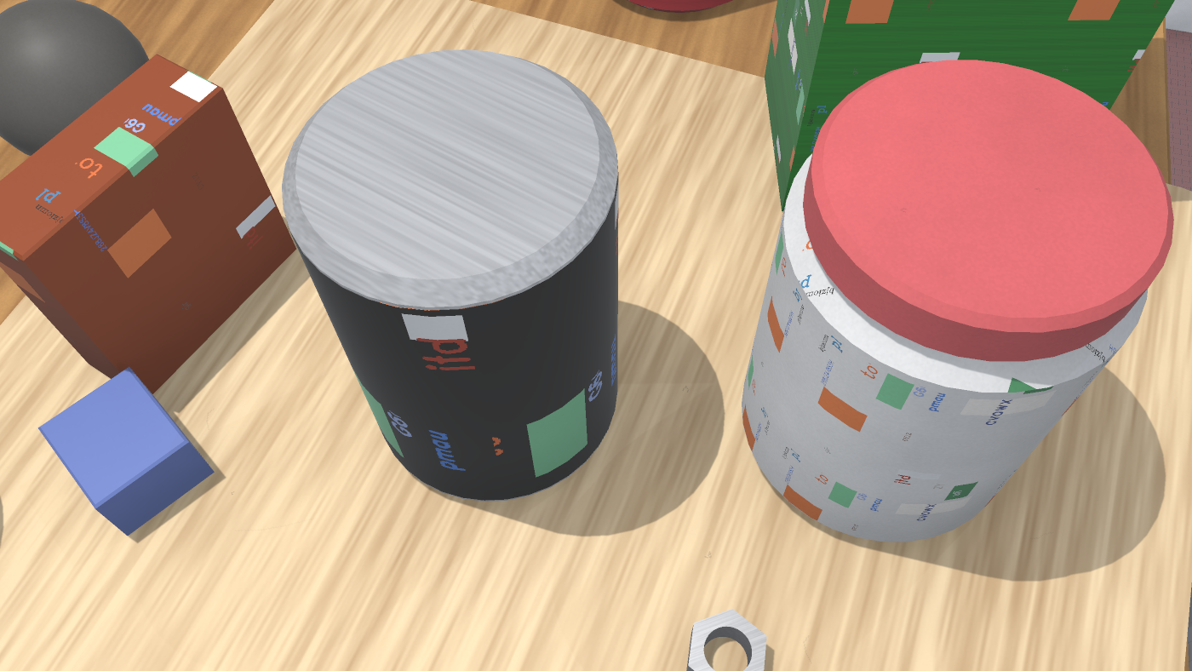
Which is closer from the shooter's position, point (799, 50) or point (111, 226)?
point (111, 226)

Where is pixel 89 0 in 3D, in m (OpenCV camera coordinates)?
(-0.211, -0.139, 0.409)

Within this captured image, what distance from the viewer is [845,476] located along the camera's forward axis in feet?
0.816

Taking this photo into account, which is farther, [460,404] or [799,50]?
[799,50]

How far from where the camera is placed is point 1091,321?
0.613 feet

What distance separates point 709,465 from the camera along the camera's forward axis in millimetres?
294

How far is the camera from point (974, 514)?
27.4 centimetres

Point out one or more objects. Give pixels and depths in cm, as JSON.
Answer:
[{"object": "box", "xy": [142, 223], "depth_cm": 27.2}, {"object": "jar", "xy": [945, 291], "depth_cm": 18.9}]

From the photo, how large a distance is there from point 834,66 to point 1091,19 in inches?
2.75

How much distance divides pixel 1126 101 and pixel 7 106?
39.3 centimetres

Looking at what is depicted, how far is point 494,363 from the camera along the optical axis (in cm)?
21.9

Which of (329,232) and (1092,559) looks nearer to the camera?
(329,232)

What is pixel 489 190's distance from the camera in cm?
20.8

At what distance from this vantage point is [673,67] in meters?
0.382

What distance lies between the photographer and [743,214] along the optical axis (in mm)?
343

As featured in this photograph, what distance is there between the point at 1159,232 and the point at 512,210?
5.11 inches

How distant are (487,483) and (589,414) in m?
0.035

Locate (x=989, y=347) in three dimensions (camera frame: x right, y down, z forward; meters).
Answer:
(0.077, 0.002, 0.192)
